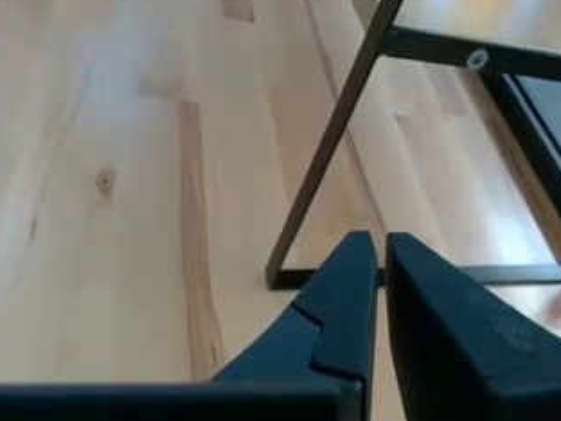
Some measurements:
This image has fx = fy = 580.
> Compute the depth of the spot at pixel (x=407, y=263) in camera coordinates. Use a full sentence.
In this image, the depth of the spot at pixel (x=407, y=263) is roughly 4 in.
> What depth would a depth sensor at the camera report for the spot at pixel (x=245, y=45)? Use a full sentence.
Looking through the camera, the spot at pixel (x=245, y=45) is about 16 in away.
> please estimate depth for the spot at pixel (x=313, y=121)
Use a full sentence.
The camera's distance to the spot at pixel (x=313, y=121) comes out to 14 in.
